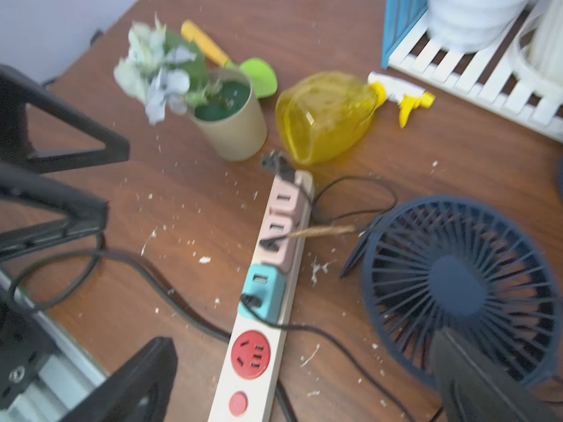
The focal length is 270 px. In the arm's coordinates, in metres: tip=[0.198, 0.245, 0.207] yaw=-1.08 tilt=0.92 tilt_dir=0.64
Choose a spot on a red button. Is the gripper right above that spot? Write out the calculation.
Red button: at (237, 403)
Spot straight below the gripper: (333, 337)
Gap right in the image ≈ -0.079 m
Gap up in the image ≈ -0.048 m
Image right, in the arm's axes = (cos(yaw), sin(yaw)) = (cos(-1.08), sin(-1.08)) = (0.471, -0.882)
Image up, in the arm's axes = (-sin(yaw), cos(yaw)) = (0.882, 0.471)
Move = gap right · image right + gap up · image up = -0.079 · (0.471, -0.882) + (-0.048) · (0.882, 0.471) = (-0.080, 0.047) m
Goal = tip + move = (0.198, 0.245) + (-0.080, 0.047) = (0.118, 0.292) m
Distance to move = √((-0.080)² + 0.047²) = 0.093 m
Lined up (within 0.02 m)? 0.093 ≥ 0.02, so no
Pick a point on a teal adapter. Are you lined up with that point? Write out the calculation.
Teal adapter: at (264, 290)
Spot straight below the gripper: (333, 337)
Gap right in the image ≈ -0.047 m
Gap up in the image ≈ 0.032 m
Image right, in the arm's axes = (cos(yaw), sin(yaw)) = (cos(-1.08), sin(-1.08)) = (0.471, -0.882)
Image up, in the arm's axes = (-sin(yaw), cos(yaw)) = (0.882, 0.471)
Move = gap right · image right + gap up · image up = -0.047 · (0.471, -0.882) + 0.032 · (0.882, 0.471) = (0.006, 0.057) m
Goal = tip + move = (0.198, 0.245) + (0.006, 0.057) = (0.204, 0.302) m
Distance to move = √(0.006² + 0.057²) = 0.057 m
Lined up (within 0.02 m)? 0.057 ≥ 0.02, so no
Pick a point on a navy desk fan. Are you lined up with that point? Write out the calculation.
Navy desk fan: at (458, 286)
Spot straight below the gripper: (333, 337)
Gap right in the image ≈ 0.092 m
Gap up in the image ≈ 0.032 m
Image right, in the arm's axes = (cos(yaw), sin(yaw)) = (cos(-1.08), sin(-1.08)) = (0.471, -0.882)
Image up, in the arm's axes = (-sin(yaw), cos(yaw)) = (0.882, 0.471)
Move = gap right · image right + gap up · image up = 0.092 · (0.471, -0.882) + 0.032 · (0.882, 0.471) = (0.072, -0.066) m
Goal = tip + move = (0.198, 0.245) + (0.072, -0.066) = (0.270, 0.179) m
Distance to move = √(0.072² + (-0.066)²) = 0.098 m
Lined up (within 0.02 m)? 0.098 ≥ 0.02, so no
